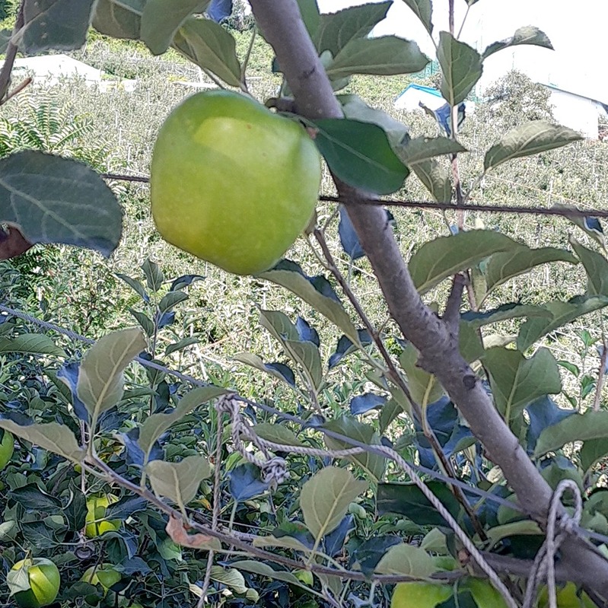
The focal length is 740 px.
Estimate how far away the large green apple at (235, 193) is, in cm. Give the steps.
Edges: (235, 91), (235, 274)
Actual size ≈ 8.8 cm
Apparent size = 274 - 91 = 183 px
Distance = focal length · actual size / apparent size = 740 · 8.8 / 183 = 35.6 cm
